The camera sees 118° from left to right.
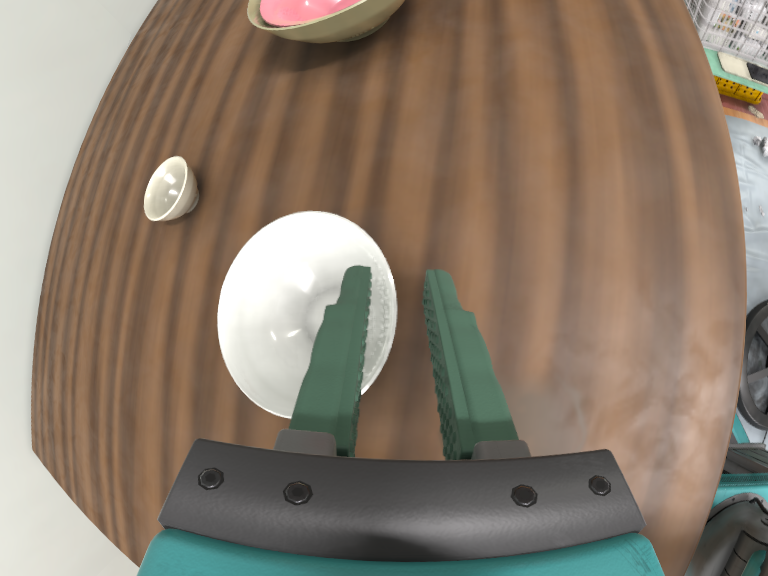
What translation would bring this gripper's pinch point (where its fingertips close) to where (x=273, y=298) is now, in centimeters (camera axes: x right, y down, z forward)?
(-8.2, 0.9, 8.3)

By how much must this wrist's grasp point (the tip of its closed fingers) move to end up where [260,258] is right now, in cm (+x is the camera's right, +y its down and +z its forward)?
(-8.7, -1.8, 6.7)

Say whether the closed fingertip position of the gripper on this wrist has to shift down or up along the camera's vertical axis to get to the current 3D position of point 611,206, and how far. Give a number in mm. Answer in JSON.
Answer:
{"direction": "up", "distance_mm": 51}

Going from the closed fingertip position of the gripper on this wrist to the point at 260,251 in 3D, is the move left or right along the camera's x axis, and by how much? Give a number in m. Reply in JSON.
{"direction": "left", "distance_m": 0.086}

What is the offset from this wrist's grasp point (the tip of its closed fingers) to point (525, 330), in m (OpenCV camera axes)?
(0.080, 0.027, 0.048)

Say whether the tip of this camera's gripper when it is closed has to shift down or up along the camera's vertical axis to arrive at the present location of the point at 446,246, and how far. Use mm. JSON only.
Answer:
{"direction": "up", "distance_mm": 26}

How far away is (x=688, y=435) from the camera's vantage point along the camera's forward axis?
6.60 inches

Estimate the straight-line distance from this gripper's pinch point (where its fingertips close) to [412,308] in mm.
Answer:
76

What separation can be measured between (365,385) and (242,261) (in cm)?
11.4

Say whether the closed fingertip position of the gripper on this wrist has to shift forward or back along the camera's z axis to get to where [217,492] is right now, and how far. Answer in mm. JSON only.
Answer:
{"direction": "back", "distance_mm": 118}

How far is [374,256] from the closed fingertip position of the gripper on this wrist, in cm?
4.1

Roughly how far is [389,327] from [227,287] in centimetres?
11.1

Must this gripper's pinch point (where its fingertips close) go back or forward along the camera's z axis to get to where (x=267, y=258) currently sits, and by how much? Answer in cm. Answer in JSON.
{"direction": "forward", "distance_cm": 7.0}

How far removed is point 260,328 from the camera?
0.24 m

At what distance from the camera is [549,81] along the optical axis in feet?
0.77

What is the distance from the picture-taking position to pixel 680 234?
190mm

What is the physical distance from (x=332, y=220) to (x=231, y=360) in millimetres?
107

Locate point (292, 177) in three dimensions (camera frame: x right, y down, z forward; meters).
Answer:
(-0.075, -0.091, 0.292)

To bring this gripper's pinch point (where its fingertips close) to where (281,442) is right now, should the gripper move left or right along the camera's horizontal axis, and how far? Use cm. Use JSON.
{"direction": "left", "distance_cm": 2.7}

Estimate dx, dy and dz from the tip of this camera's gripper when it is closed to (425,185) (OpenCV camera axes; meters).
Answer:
(0.023, -0.070, 0.085)
